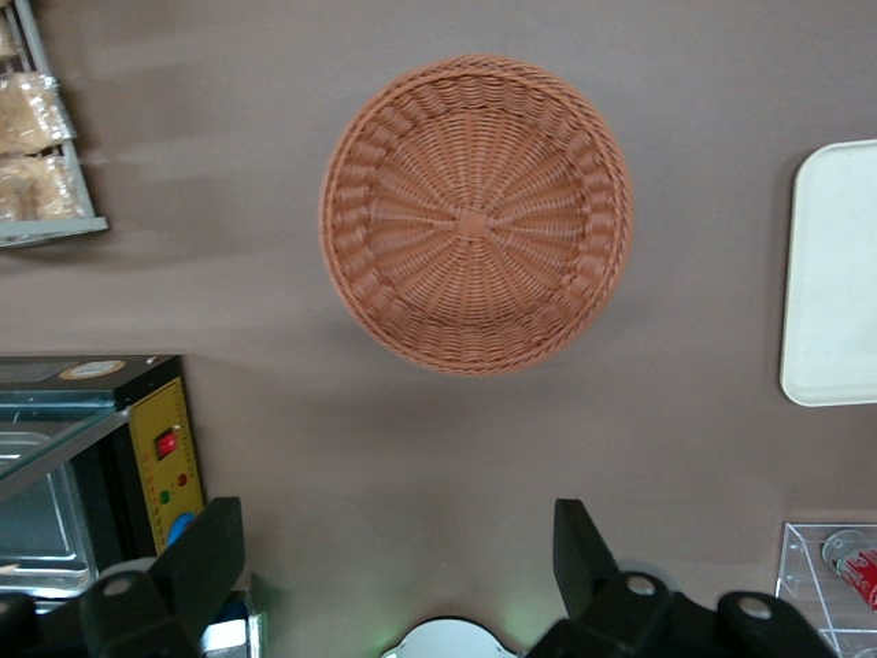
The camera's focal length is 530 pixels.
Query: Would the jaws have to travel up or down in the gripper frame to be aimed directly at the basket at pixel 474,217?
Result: up
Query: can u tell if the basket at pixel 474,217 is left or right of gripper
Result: right
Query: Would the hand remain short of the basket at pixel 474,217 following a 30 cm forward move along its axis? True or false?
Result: true
